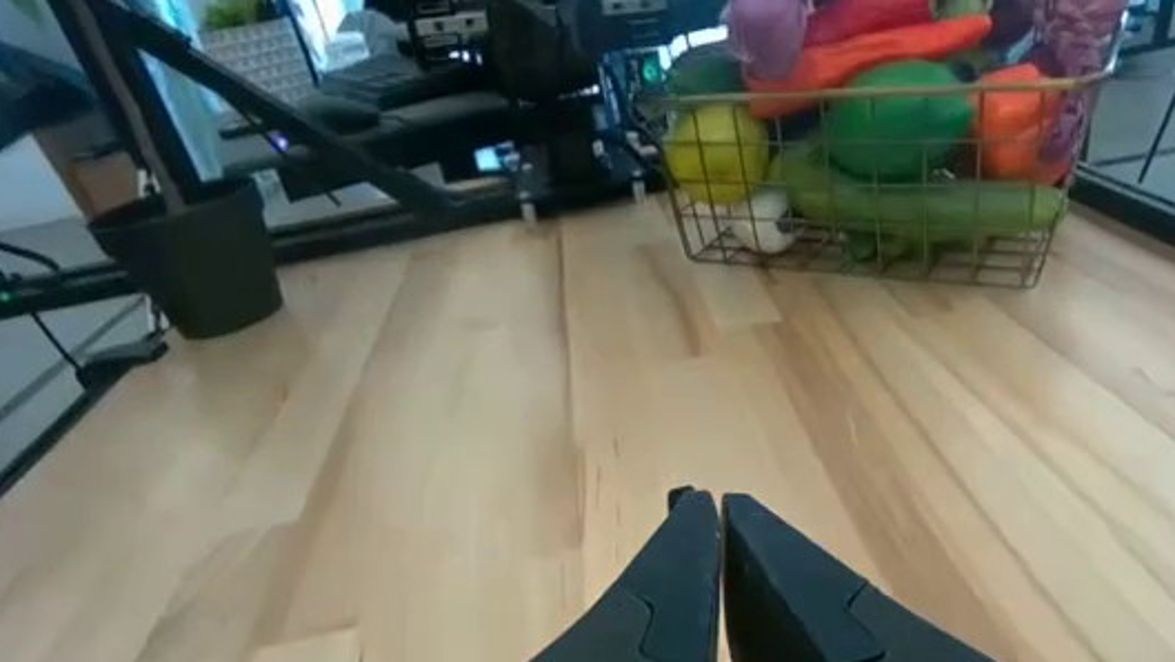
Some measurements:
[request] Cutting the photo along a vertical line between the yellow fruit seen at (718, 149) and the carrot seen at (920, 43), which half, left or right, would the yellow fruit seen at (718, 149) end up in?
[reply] left
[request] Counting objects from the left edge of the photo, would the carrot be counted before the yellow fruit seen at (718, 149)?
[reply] no
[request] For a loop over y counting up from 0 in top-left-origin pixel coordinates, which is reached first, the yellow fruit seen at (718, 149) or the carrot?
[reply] the carrot
